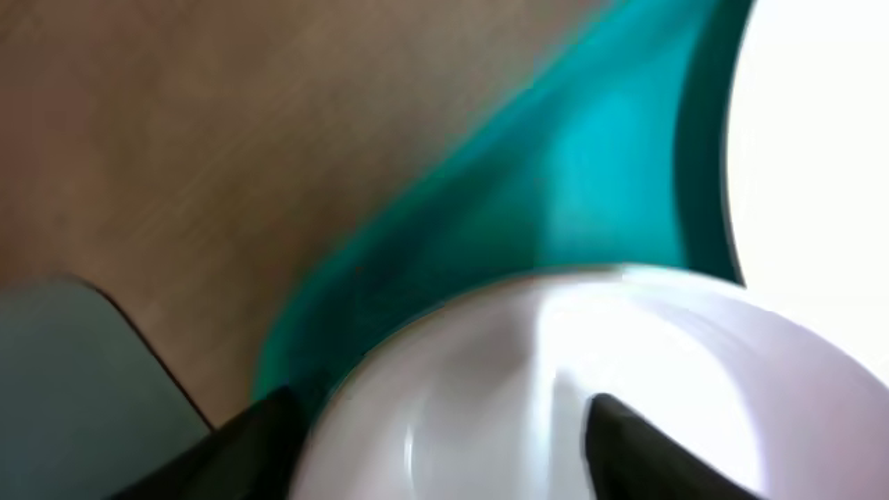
> Quick one: in the hand's frame, is the round plate at (452, 421) up or down from the tool line, and how far in m? Answer in JSON. Count down as positive.
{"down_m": 0.01}
